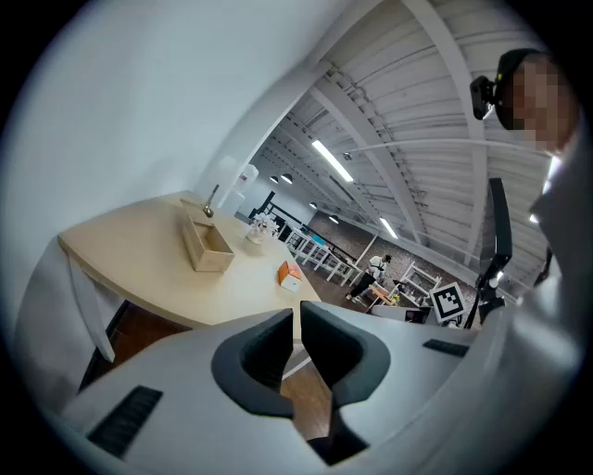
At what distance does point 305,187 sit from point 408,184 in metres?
3.27

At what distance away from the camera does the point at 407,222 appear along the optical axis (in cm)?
370.0

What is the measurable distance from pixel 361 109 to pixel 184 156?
2.40 m

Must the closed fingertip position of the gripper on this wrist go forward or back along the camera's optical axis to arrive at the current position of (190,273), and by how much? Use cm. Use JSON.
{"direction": "forward", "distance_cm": 23.7}

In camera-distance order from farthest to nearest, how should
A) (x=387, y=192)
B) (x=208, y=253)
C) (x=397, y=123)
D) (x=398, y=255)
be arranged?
(x=398, y=255), (x=387, y=192), (x=397, y=123), (x=208, y=253)

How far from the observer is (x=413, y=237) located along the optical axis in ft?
13.15

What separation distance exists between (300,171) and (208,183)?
410.4cm

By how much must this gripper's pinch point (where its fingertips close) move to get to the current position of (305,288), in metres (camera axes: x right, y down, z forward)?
(0.027, 0.252, 0.661)

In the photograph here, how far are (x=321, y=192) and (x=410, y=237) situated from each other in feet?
11.69

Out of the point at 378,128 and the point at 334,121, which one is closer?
the point at 378,128

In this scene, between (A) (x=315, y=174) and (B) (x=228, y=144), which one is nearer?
(B) (x=228, y=144)

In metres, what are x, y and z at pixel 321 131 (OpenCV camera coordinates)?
(0.511, -2.324, 2.708)

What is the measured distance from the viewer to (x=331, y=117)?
2155 millimetres

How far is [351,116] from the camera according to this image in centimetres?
161.3

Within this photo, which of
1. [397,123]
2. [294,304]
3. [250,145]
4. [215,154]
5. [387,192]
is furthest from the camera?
[387,192]

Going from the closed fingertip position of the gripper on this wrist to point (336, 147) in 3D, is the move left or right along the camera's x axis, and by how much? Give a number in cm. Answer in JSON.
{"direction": "right", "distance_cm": 88.5}

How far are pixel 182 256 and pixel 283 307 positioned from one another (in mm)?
398

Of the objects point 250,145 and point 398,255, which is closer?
point 250,145

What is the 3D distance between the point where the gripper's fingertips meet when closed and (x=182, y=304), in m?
0.33

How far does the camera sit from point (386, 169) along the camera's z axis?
85.90 inches

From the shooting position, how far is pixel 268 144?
4.16m

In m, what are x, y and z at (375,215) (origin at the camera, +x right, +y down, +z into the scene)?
(2.765, -0.688, 4.677)

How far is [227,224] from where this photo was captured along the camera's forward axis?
877 millimetres

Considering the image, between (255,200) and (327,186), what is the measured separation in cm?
258.7

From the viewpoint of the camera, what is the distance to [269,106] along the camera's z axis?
1.12 metres

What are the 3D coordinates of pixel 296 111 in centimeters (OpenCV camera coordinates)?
(-4.9, -269.0, 248.3)

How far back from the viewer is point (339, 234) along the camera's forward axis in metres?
5.13
